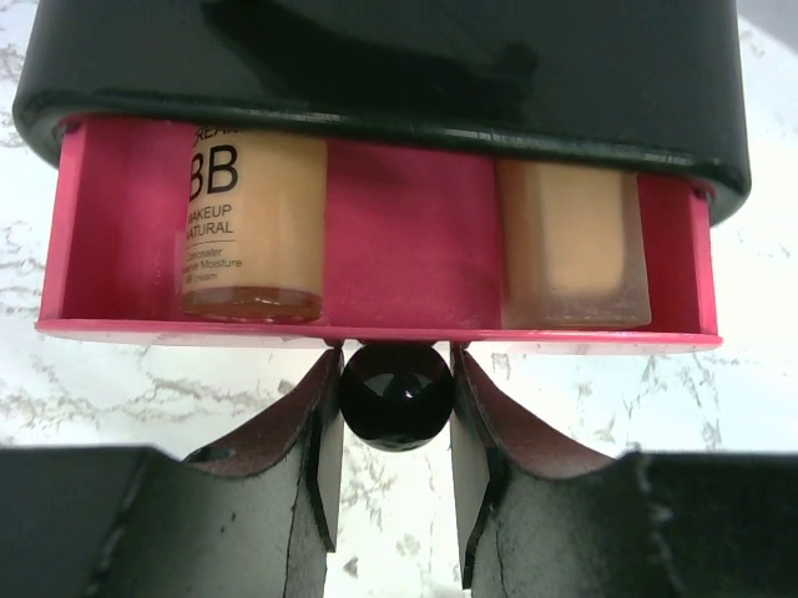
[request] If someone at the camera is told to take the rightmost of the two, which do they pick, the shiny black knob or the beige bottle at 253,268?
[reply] the shiny black knob
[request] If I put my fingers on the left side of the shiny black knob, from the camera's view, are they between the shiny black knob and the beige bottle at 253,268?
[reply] yes
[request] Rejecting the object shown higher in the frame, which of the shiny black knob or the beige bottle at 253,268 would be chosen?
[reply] the shiny black knob
